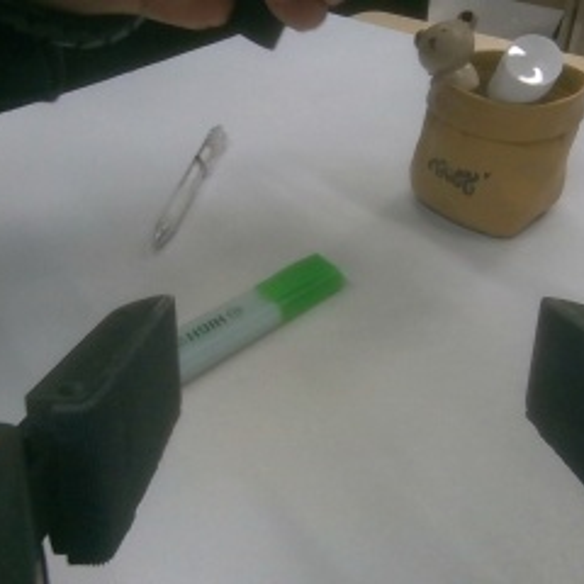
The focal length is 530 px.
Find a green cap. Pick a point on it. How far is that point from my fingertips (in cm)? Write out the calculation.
Where the fingertips would meet: at (347, 323), depth: about 11.2 cm
Green cap: at (307, 281), depth: about 26.0 cm
Forward = object depth - fingertip depth = 26.0 - 11.2 = 14.8 cm
Right of the fingertips: about -0.8 cm
Down from the fingertips: about -1.2 cm
Distance = sqrt(forward^2 + right^2 + down^2) = sqrt(14.8^2 + (-0.8)^2 + (-1.2)^2) = 14.9 cm
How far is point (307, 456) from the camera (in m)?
0.20
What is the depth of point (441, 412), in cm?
21.4
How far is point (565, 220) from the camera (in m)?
0.30
